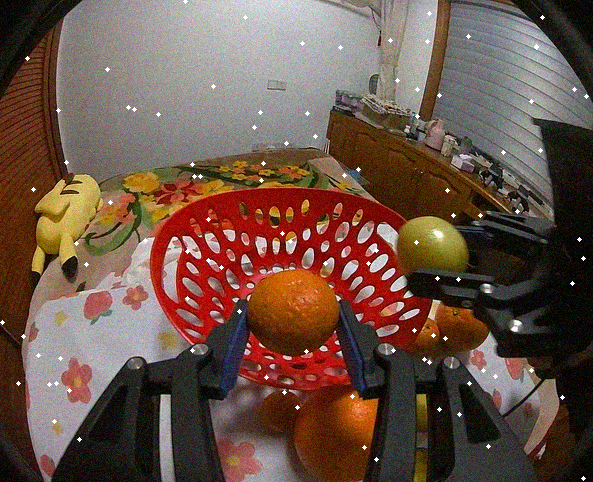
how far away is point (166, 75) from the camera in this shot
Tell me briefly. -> I'd estimate 116.3 cm.
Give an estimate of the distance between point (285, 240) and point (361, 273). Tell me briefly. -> It comes to 11.3 cm.
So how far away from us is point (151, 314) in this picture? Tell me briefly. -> 21.3 cm.
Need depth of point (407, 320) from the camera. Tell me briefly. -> The camera is 16.7 cm from point (407, 320).
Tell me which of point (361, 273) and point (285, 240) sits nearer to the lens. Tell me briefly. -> The closer one is point (361, 273).
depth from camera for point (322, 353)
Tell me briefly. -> Roughly 19.3 cm.
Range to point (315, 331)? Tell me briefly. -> It's roughly 9.4 cm from the lens.
